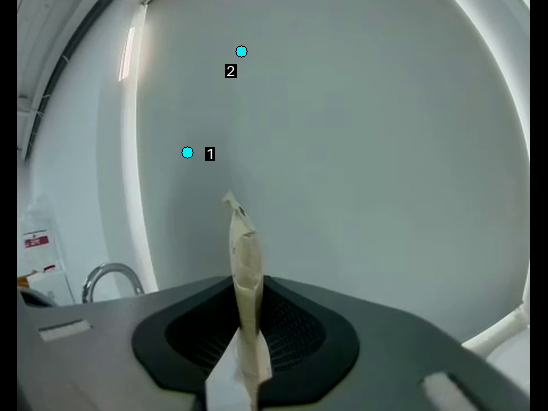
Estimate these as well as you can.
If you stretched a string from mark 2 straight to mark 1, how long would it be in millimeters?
approx. 382 millimeters
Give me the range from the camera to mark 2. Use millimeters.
approx. 431 millimeters
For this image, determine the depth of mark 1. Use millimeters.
approx. 497 millimeters
